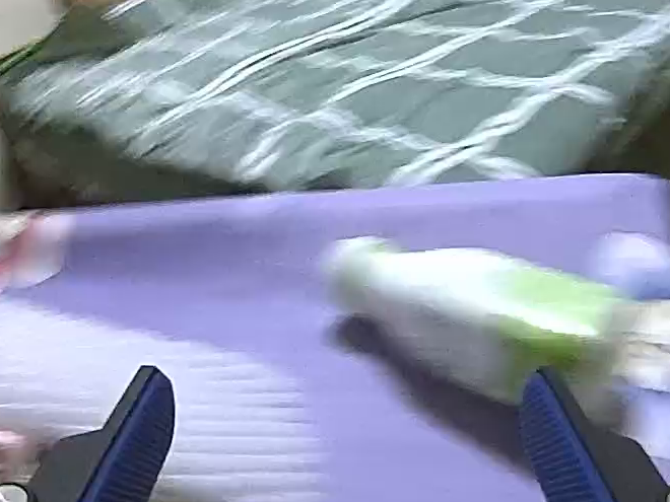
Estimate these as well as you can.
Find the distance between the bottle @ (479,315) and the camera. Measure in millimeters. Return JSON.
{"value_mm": 244}

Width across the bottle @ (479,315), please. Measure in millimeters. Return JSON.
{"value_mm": 59}

